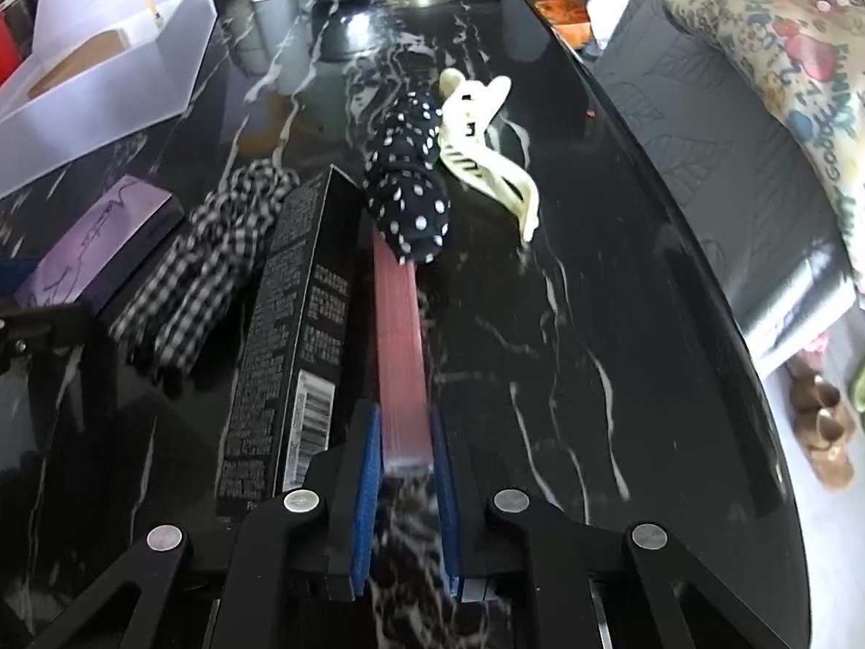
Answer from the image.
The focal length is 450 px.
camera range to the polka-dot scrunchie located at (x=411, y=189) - 148 mm
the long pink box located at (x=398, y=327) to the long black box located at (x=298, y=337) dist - 30 mm
